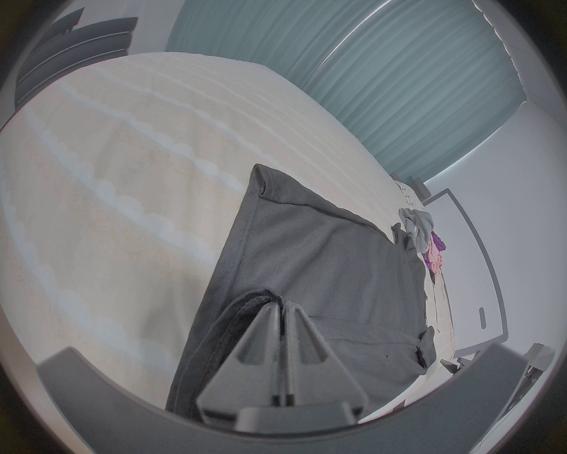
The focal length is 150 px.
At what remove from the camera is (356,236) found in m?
0.23

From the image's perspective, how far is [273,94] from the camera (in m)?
0.40

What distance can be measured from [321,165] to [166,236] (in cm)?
28.4

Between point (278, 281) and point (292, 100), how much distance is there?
0.66m

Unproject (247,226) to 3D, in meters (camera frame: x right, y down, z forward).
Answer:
(-0.030, -0.001, 0.130)

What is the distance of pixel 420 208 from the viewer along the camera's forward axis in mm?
971

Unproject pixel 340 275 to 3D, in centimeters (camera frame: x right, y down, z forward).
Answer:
(6.7, 5.7, 16.7)

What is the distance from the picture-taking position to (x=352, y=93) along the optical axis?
1040mm

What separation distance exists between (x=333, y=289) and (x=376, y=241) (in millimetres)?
176

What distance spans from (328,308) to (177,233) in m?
0.15

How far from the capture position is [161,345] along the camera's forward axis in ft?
0.20

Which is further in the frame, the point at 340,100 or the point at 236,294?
the point at 340,100

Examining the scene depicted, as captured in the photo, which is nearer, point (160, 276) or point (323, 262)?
point (160, 276)

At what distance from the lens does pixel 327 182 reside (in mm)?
269

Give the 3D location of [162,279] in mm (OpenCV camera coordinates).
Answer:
(-76, 34, 79)

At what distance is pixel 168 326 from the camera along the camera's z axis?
0.07 metres

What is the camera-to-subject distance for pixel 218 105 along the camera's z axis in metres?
0.20

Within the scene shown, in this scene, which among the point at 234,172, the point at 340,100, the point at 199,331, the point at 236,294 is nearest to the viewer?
the point at 199,331

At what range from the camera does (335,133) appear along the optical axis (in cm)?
56.6

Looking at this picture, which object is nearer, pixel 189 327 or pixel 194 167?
pixel 189 327

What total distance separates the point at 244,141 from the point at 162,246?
16.7 centimetres

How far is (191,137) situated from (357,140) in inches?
48.59

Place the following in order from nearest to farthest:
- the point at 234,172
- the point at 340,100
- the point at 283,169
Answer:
the point at 234,172 → the point at 283,169 → the point at 340,100
